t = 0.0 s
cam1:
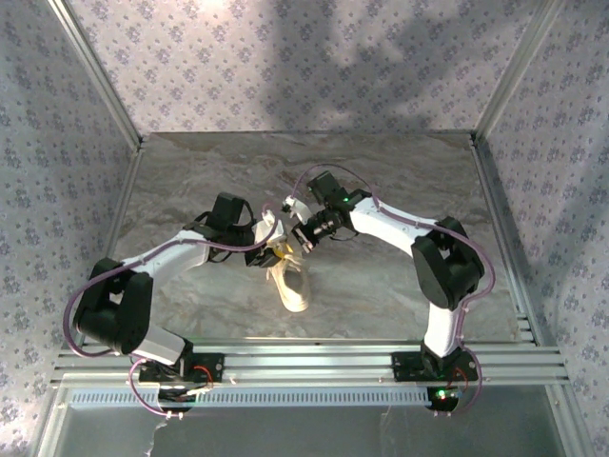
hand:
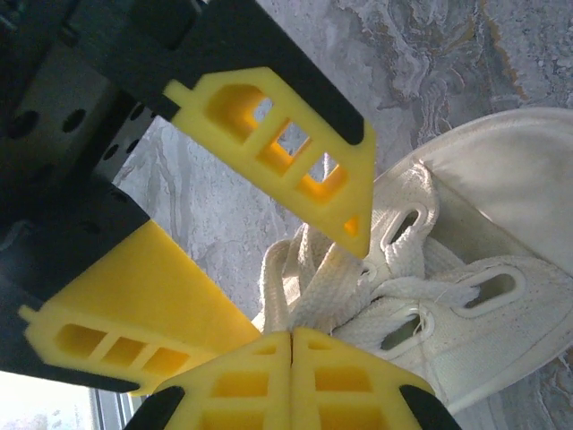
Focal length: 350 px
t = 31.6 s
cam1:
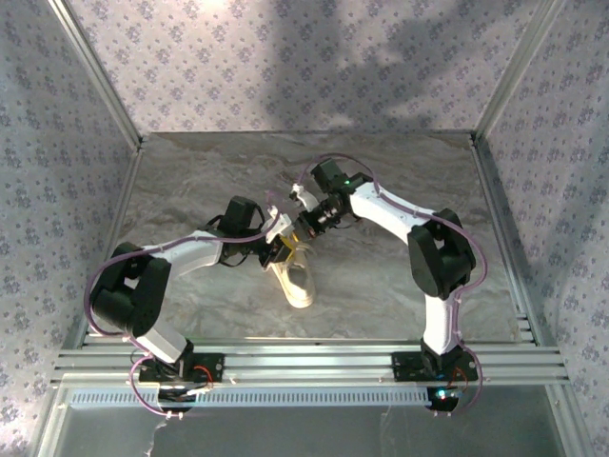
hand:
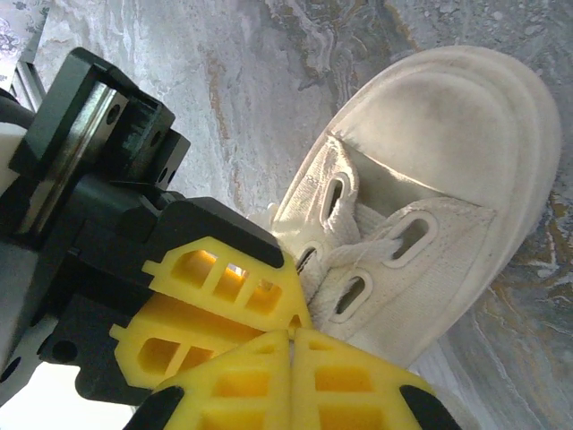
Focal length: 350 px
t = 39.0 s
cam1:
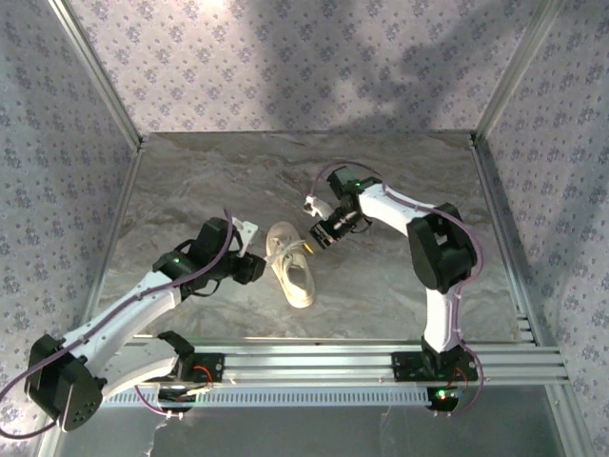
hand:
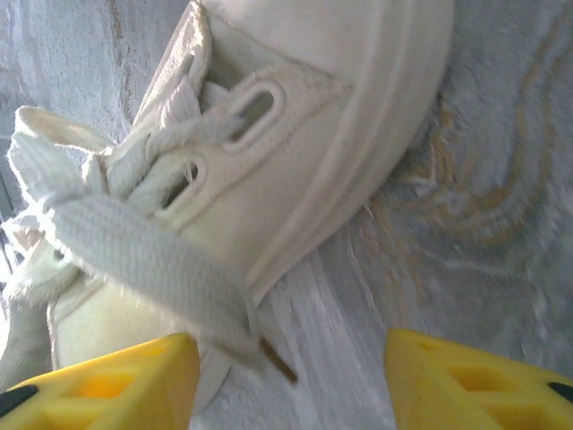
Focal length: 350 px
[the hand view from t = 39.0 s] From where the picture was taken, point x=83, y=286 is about 11.0 cm away.
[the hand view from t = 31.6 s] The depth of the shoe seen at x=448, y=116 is 11.5 cm.
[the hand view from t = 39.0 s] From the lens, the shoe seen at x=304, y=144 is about 9.8 cm away.
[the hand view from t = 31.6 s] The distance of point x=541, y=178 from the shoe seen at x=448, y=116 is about 3.8 cm.
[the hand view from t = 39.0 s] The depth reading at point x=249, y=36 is 10.1 cm.
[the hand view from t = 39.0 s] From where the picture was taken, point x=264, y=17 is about 9.7 cm away.
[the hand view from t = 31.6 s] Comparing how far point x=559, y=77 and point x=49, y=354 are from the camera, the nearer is point x=49, y=354.
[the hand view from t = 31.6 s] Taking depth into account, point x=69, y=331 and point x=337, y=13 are 19.9 cm apart.
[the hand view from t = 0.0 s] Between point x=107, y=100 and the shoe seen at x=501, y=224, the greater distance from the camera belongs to the shoe seen at x=501, y=224.
